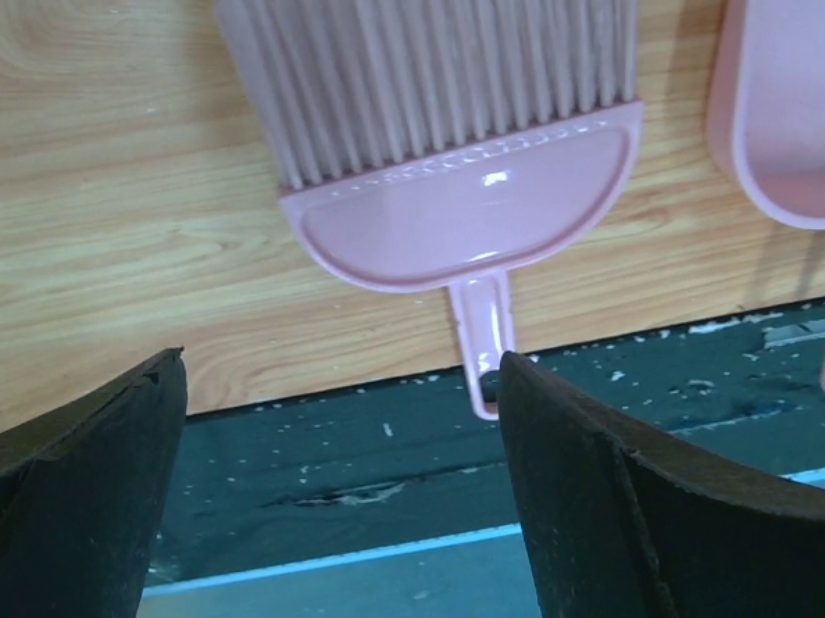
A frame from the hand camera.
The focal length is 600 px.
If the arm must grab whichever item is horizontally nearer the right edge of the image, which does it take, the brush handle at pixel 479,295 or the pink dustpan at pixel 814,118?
the pink dustpan
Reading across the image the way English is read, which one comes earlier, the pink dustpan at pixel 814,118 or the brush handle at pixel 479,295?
the brush handle
